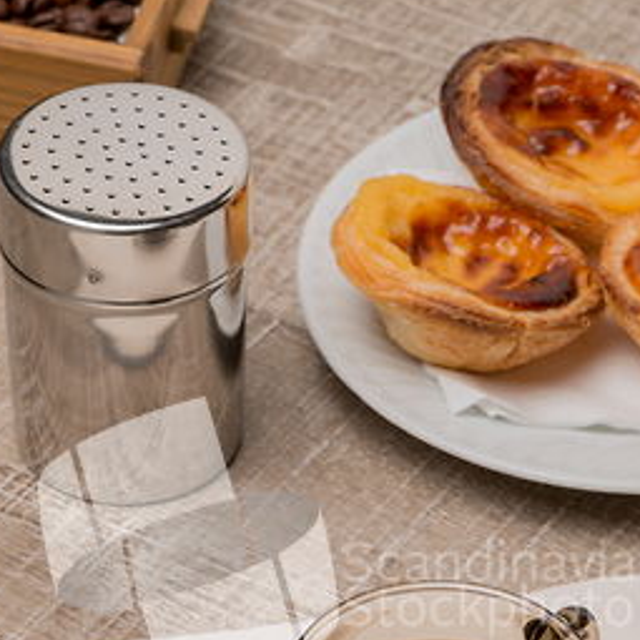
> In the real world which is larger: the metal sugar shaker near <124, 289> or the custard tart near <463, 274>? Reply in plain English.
Of the metal sugar shaker near <124, 289> and the custard tart near <463, 274>, the bigger one in real life is the metal sugar shaker.
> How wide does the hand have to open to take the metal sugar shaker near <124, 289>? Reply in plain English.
The span of the metal sugar shaker near <124, 289> from edge to edge is 6.2 centimeters.
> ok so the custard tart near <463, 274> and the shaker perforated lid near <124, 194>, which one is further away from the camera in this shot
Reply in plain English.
In this photo, of the custard tart near <463, 274> and the shaker perforated lid near <124, 194>, the more distant one is the custard tart.
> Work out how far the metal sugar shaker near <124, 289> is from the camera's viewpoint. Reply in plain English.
The metal sugar shaker near <124, 289> is at a depth of 53.0 centimeters.
